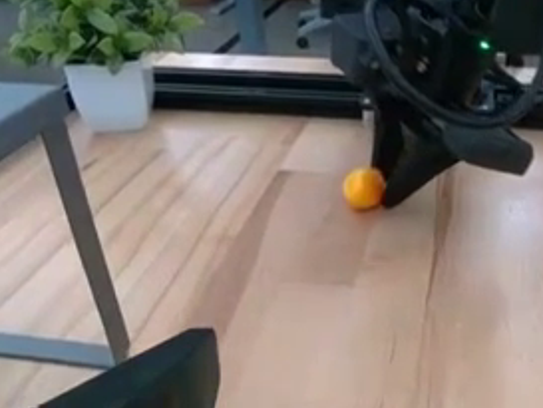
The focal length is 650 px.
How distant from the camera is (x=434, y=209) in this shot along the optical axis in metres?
0.48

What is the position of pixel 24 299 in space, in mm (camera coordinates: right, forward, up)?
(-152, 428, -61)

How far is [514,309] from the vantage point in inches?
14.48

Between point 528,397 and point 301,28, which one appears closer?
point 528,397

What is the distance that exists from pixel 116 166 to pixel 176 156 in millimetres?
51

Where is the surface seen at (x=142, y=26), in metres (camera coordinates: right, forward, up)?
(-0.109, 0.598, 0.153)

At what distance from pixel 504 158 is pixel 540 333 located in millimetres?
109

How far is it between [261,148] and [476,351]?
0.31m

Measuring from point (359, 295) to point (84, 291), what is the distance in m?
0.17

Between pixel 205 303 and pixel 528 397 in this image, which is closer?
pixel 528 397

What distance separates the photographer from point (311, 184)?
529mm

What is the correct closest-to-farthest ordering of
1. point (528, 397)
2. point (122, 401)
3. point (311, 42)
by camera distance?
point (122, 401), point (528, 397), point (311, 42)

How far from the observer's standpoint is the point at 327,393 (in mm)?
327

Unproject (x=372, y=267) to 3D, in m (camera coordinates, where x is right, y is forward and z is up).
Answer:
(0.067, 0.420, -0.042)

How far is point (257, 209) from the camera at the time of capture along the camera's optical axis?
0.50 metres

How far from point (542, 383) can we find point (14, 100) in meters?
0.28

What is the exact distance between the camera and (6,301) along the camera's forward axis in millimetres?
428

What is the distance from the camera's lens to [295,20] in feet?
12.34

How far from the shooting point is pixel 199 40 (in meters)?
3.39

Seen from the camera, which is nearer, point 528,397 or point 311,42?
point 528,397

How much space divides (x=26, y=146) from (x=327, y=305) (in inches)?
14.71

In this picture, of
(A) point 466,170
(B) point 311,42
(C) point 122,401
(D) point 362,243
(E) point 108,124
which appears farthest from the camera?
(B) point 311,42

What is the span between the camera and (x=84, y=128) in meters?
0.67
